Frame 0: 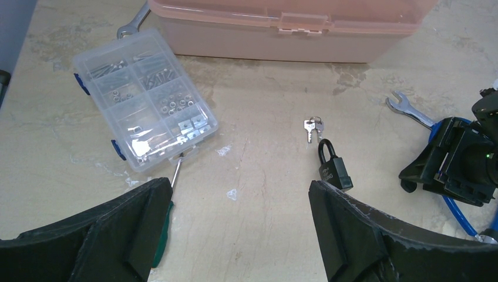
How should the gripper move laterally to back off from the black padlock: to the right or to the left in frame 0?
Left.

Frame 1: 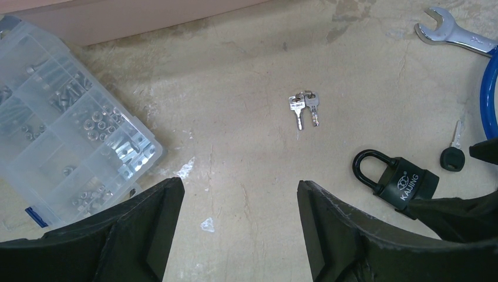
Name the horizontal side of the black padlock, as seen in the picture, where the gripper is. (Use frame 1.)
Left.

